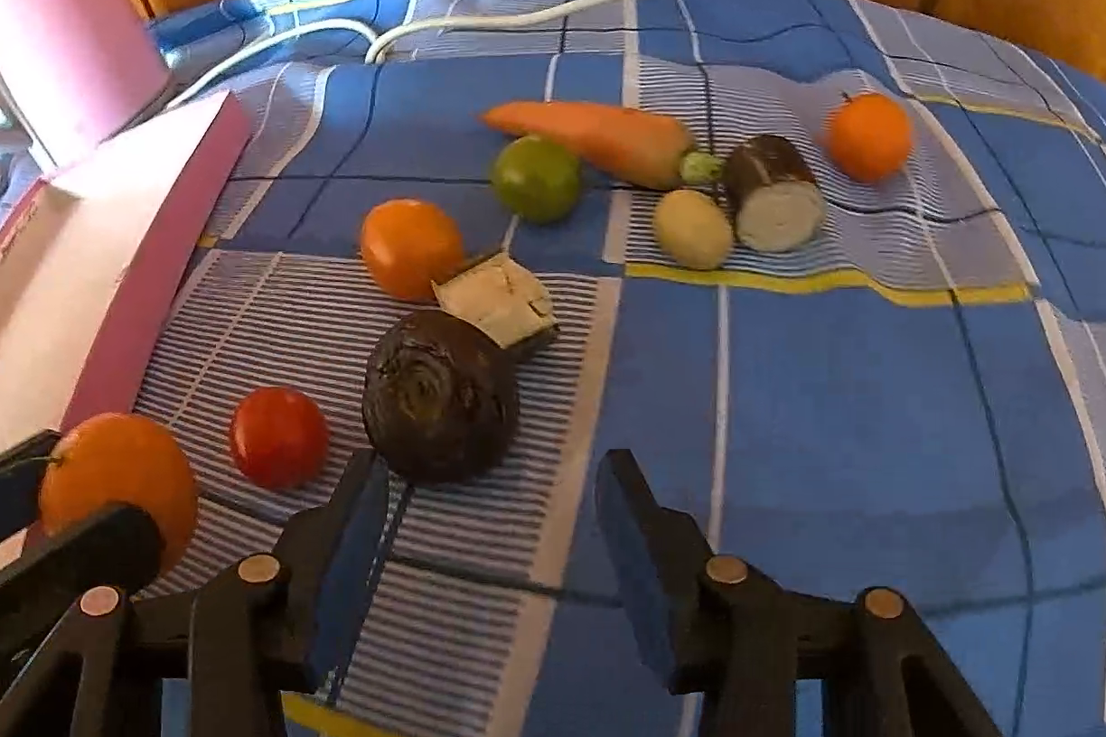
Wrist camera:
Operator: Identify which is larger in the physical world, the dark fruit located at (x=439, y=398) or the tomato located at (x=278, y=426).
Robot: The dark fruit
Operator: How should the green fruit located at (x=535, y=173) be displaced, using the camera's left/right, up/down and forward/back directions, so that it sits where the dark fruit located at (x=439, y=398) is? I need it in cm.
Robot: 2.8 cm to the left, 7.1 cm down, 6.4 cm back
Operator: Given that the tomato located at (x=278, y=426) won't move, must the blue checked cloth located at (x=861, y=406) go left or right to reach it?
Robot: Left
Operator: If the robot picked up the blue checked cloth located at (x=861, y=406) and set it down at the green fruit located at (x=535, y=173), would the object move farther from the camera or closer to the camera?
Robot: Farther
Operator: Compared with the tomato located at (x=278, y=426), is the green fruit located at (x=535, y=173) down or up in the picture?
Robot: Up
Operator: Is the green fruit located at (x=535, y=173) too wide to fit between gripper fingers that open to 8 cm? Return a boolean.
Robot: False
